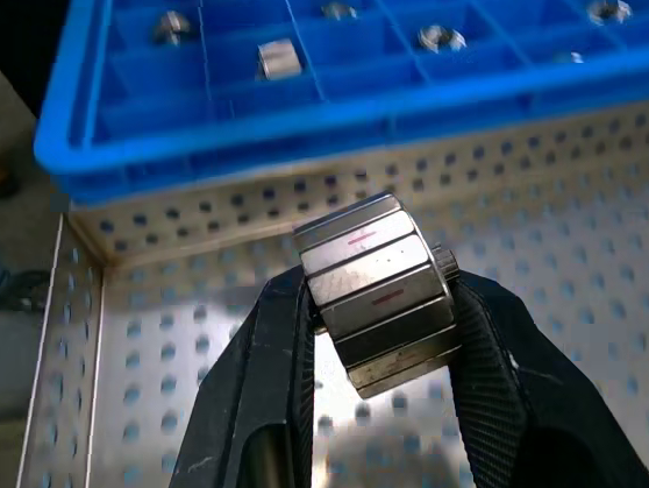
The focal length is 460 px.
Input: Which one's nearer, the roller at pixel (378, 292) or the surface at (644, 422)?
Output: roller at pixel (378, 292)
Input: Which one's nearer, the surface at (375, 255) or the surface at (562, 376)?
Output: surface at (562, 376)
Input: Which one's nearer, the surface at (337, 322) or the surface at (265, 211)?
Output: surface at (337, 322)
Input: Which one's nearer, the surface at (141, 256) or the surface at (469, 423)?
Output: surface at (469, 423)
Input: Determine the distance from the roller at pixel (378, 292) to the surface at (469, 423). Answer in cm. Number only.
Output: 2.8
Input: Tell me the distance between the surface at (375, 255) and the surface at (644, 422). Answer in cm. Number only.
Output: 15.6
